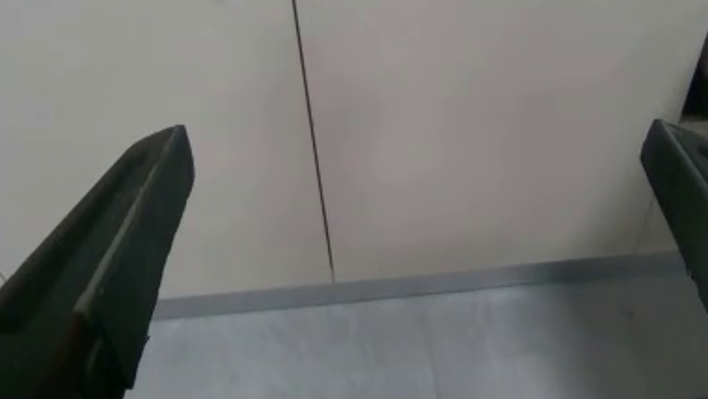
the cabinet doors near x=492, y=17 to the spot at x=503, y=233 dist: 31.0 cm
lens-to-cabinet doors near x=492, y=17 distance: 56.5 cm
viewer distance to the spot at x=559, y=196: 73.5 cm
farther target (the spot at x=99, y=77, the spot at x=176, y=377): the spot at x=176, y=377
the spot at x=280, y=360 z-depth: 86.3 cm
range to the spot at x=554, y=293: 91.1 cm
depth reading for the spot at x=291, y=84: 60.2 cm
